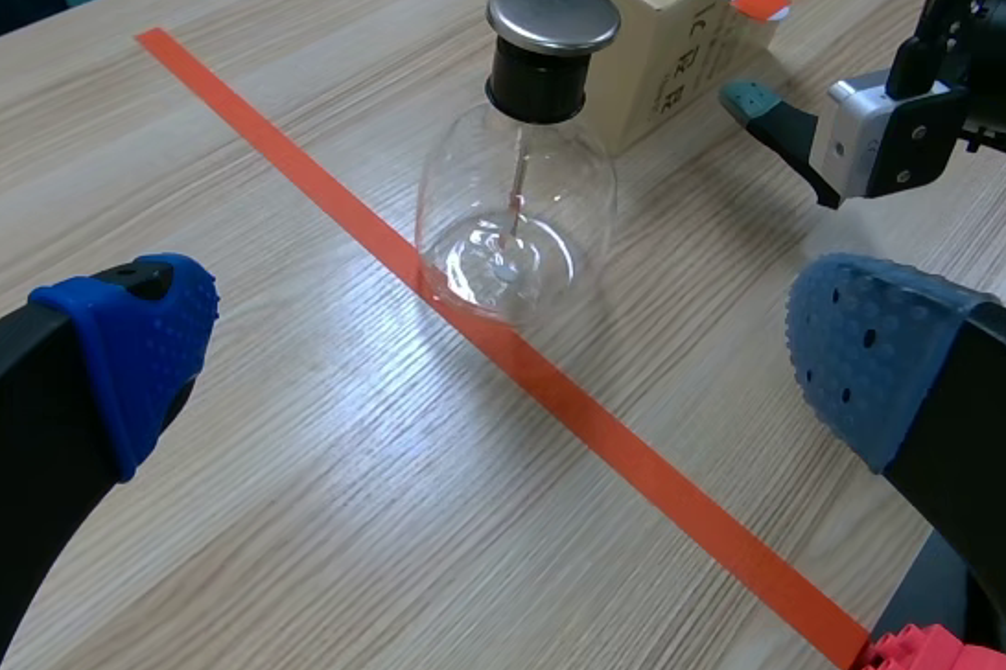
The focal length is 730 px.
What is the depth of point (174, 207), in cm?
40.2
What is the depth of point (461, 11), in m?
0.52
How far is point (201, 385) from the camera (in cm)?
33.4
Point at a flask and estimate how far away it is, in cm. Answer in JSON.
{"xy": [516, 208], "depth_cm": 31.7}
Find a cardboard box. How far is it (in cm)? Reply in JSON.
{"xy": [684, 39], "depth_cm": 39.4}
